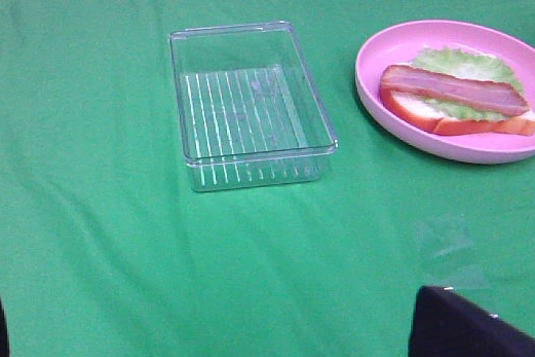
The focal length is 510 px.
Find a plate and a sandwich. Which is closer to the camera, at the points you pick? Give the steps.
Plate: pixel (398, 43), depth ≈ 57.7 cm
Sandwich: pixel (449, 91), depth ≈ 50.2 cm
Comparison: 50.2 < 57.7
Closer: sandwich
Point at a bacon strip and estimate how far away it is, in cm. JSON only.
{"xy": [488, 96], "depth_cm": 49.9}
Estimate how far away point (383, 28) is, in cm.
62.5
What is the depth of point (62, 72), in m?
0.57
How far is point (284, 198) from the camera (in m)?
0.46
